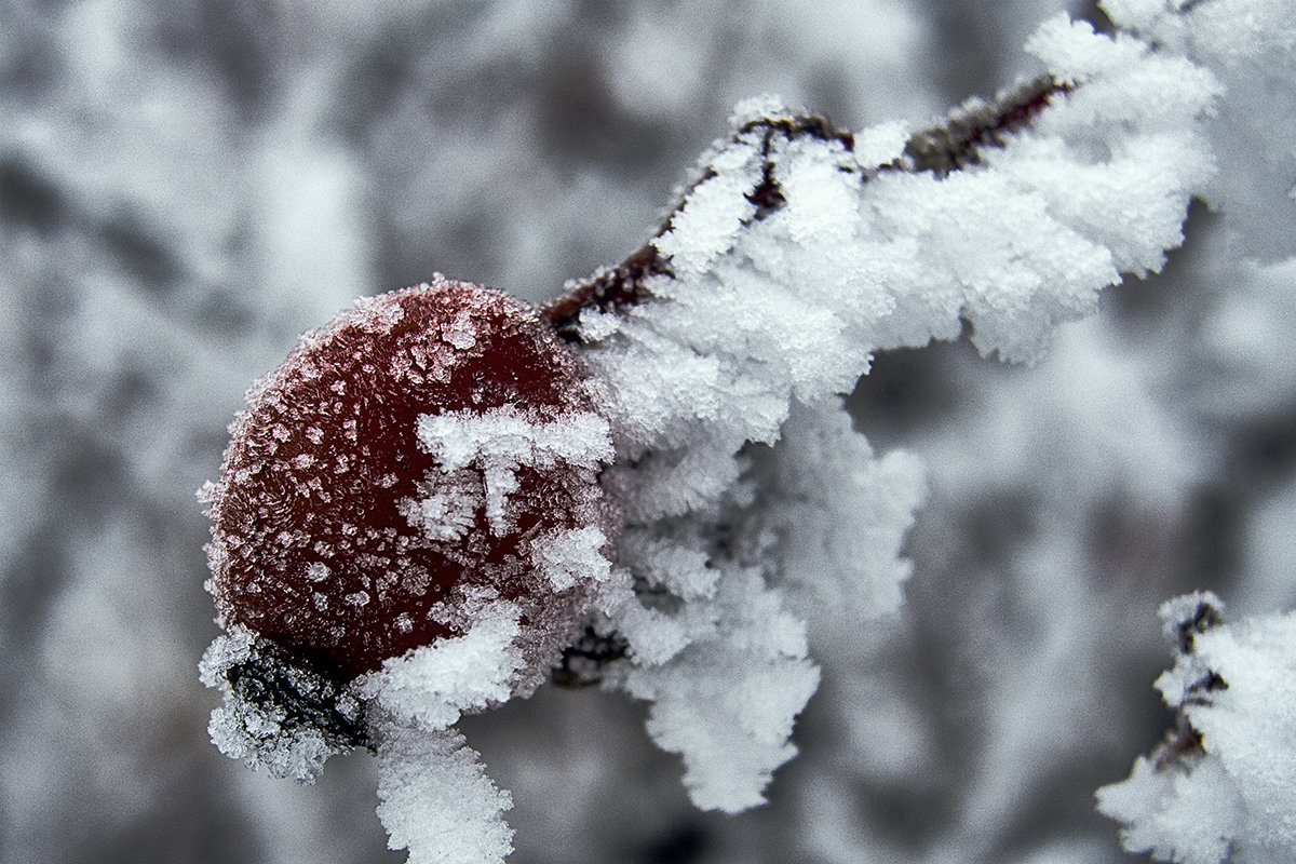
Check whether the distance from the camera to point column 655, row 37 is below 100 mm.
yes
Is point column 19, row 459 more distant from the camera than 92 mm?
no
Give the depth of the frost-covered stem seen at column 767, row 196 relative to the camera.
40 mm
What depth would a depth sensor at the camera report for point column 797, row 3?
55 mm
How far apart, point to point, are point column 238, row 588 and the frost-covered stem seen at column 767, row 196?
20 mm
